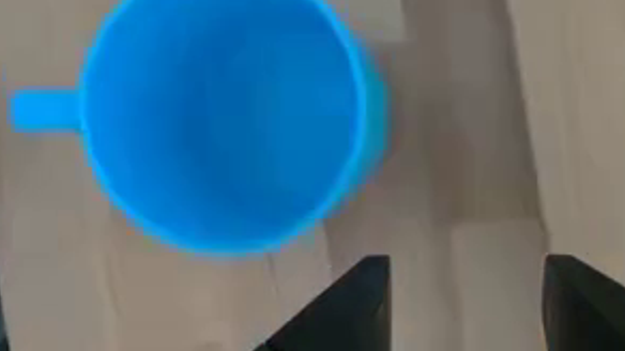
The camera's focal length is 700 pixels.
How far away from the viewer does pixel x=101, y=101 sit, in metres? 0.219 metres
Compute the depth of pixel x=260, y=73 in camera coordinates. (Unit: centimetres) 29.2 centimetres
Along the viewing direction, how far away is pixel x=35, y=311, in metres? 0.325 metres
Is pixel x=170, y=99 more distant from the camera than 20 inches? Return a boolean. False
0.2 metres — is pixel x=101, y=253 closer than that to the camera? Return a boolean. False
